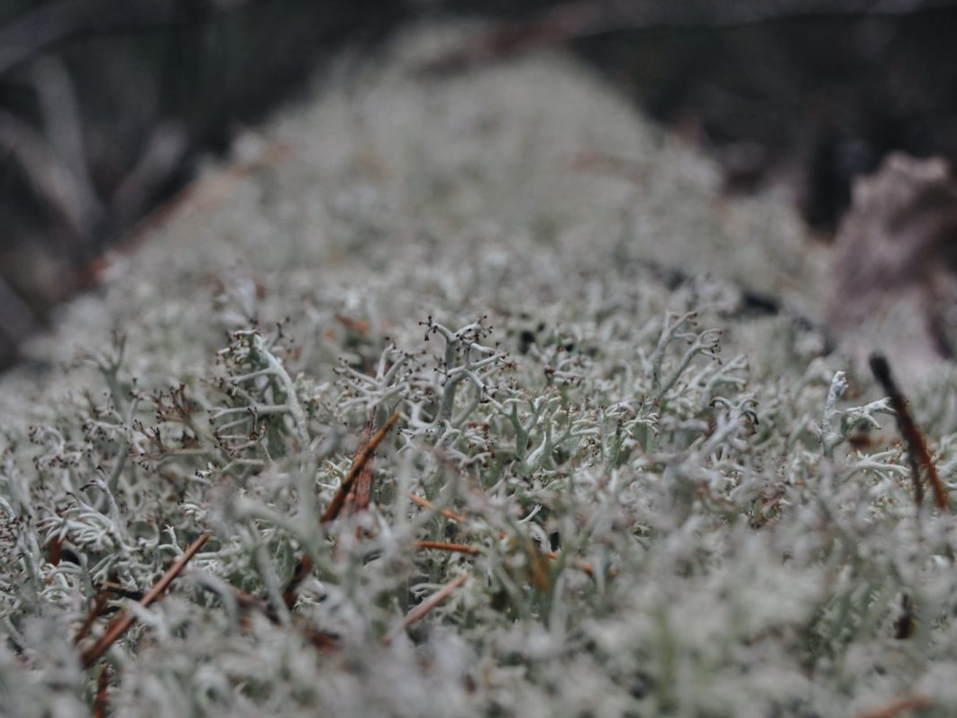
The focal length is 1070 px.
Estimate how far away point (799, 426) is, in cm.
19.0
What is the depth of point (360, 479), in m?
0.171
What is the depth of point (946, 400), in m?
0.218
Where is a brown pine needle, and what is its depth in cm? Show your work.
Location: (909, 434)
Edges: (876, 354), (941, 508)
Size in the image = √((941 − 876)² + (508 − 354)²) = 167 px
True size ≈ 2.6 cm
Depth = focal length × true size ÷ size in the image = 1070 × 2.6 ÷ 167 = 16.7 cm
